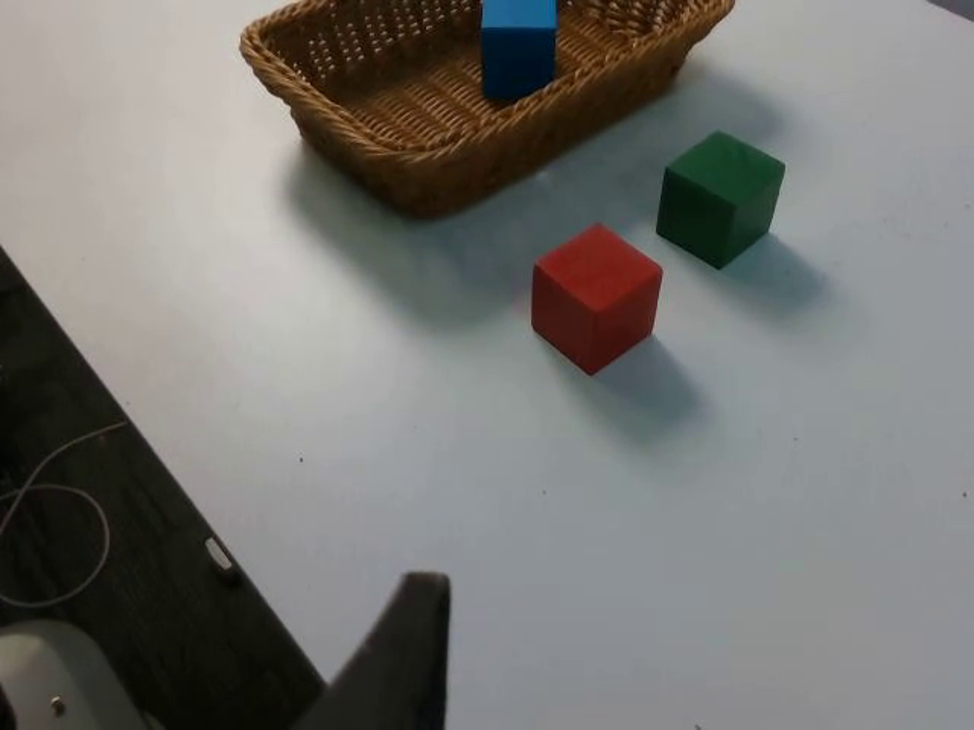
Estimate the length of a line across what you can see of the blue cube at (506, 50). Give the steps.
True size ≈ 4.8 cm
Endpoints: (481, 50), (554, 50)
Size in pixels = 554 - 481 = 73 px
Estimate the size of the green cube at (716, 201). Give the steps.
True size ≈ 6.8 cm
Endpoints: (691, 252), (745, 143)
Size in pixels = sqrt((745 - 691)^2 + (252 - 143)^2) = 122 px
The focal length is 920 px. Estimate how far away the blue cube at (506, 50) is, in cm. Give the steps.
Distance from the camera = focal length * true size / size in pixels = 920 * 4.8 / 73 = 60.5 cm
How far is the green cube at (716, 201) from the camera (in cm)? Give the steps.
Distance from the camera = focal length * true size / size in pixels = 920 * 6.8 / 122 = 51.3 cm
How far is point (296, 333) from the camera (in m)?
0.521
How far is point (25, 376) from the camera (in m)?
1.495
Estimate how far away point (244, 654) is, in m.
1.189
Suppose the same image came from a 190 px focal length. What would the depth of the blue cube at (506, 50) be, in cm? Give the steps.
Distance from the camera = focal length * true size / size in pixels = 190 * 4.8 / 73 = 12.5 cm
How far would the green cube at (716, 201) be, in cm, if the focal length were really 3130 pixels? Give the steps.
Distance from the camera = focal length * true size / size in pixels = 3130 * 6.8 / 122 = 174.5 cm
